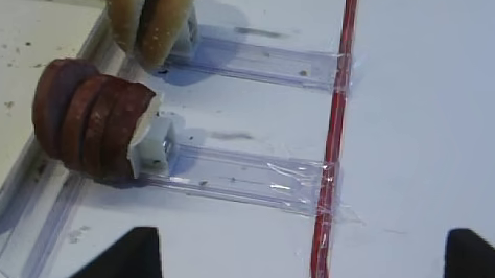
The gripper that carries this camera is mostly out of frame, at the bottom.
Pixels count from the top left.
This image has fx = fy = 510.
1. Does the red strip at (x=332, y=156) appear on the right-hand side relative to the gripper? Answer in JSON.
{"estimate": true}
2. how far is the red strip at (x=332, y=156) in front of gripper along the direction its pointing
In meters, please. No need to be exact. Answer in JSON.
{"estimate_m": 0.24}
